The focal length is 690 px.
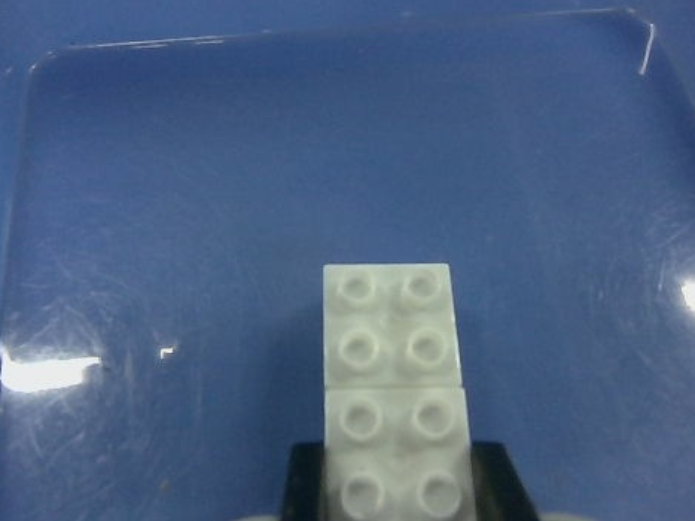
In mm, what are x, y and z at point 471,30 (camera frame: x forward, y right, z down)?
(243, 44, -81)

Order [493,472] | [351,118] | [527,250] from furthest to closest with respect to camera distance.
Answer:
[351,118]
[527,250]
[493,472]

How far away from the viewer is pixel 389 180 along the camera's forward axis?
0.21 metres

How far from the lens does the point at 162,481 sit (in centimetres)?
16.7

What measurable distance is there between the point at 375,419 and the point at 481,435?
0.118 ft

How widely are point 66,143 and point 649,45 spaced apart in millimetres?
200

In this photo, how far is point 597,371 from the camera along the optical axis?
0.18 metres

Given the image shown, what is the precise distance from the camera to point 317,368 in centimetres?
18.2

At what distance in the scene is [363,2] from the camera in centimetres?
23.5

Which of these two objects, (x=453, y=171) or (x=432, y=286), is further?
(x=453, y=171)

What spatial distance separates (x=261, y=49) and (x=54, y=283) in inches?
4.07

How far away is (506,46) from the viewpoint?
0.24 m

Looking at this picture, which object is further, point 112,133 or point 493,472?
point 112,133

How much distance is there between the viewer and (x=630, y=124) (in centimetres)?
22.5

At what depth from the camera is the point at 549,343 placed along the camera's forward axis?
188 mm

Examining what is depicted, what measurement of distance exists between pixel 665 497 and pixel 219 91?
17.4 centimetres

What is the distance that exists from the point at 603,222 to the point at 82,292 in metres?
0.15

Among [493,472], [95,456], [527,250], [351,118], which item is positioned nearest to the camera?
[493,472]

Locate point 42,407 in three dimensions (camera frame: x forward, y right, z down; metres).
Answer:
(0.175, -0.076, 0.037)

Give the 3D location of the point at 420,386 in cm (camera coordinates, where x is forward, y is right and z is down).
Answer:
(15.8, 1.7, 2.9)

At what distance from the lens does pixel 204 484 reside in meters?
0.17

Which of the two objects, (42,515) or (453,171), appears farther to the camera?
(453,171)

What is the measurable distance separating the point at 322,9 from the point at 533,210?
10.0 cm
